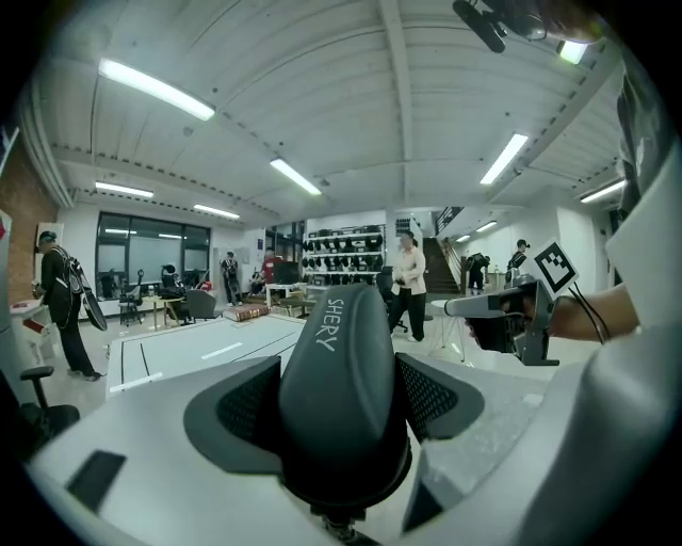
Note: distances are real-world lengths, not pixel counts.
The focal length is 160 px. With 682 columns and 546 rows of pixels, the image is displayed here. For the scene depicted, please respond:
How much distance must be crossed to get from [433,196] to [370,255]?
2.132 meters

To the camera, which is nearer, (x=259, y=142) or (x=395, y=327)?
(x=259, y=142)

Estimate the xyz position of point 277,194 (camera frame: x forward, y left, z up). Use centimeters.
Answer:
(353.1, 153.1, 193.0)

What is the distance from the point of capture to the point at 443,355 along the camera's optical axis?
170.1cm

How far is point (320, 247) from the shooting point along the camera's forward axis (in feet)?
12.699

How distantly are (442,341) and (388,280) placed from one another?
1421mm

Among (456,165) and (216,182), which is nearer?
(456,165)

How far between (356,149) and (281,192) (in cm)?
210.3

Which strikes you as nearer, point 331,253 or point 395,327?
point 395,327

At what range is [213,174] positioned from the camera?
90.92 inches

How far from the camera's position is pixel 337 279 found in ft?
12.421

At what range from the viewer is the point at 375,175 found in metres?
2.806

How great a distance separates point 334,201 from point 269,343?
161.92 inches

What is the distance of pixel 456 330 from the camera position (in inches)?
95.62

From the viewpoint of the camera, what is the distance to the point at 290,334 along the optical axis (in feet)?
2.083

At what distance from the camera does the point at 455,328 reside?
8.121ft

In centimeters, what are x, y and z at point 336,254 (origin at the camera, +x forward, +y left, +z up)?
(371.5, 10.7, 45.9)

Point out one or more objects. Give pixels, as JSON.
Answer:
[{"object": "case", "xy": [342, 383]}]
